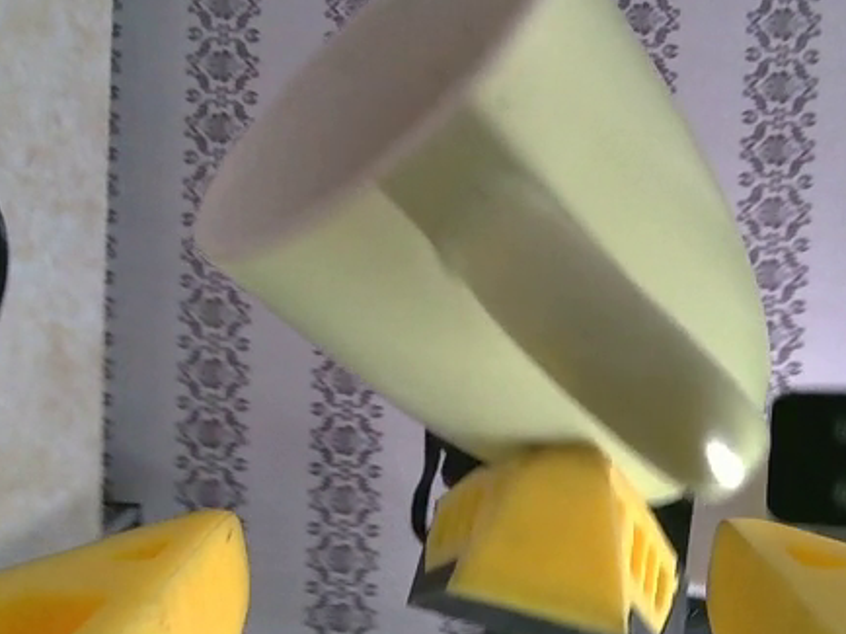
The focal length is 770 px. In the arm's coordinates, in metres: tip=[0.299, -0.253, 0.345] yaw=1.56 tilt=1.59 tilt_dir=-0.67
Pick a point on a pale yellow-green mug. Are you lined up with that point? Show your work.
Pale yellow-green mug: at (474, 201)
Spot straight below the gripper: left of the picture
Error right in the picture ≈ 0.013 m
Error up in the picture ≈ -0.041 m
Picture right, in the arm's axes = (cos(yaw), sin(yaw)) = (cos(1.56), sin(1.56)) = (0.011, 1.000)
Picture up, in the arm's axes = (-sin(yaw), cos(yaw)) = (-1.000, 0.011)
Move = error right × picture right + error up × picture up = 0.013 × (0.011, 1.000) + (-0.041) × (-1.000, 0.011) = (0.041, 0.013) m
Goal = tip + move = (0.299, -0.253) + (0.041, 0.013) = (0.340, -0.240) m
Distance to move = √(0.041² + 0.013²) = 0.043 m
Lined up (within 0.02 m)? 0.043 ≥ 0.02, so no
